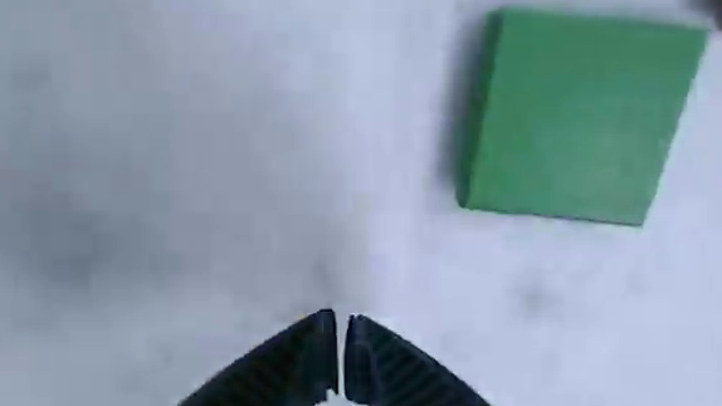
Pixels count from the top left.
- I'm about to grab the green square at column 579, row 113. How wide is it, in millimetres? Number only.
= 39
